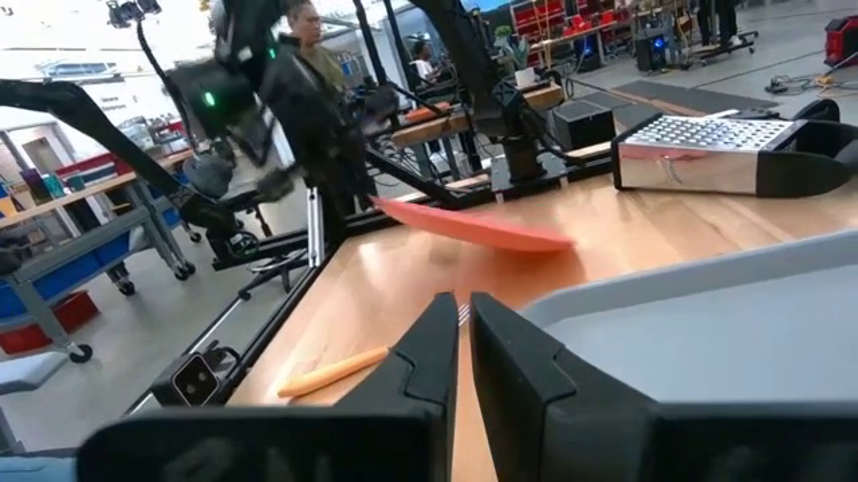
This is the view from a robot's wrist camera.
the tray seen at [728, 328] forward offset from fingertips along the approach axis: 0.184 m
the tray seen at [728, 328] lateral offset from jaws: 0.215 m to the right
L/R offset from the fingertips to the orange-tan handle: 0.098 m to the left
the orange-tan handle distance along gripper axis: 0.246 m
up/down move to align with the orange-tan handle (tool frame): 0.208 m down
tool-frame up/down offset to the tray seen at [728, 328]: 0.120 m down
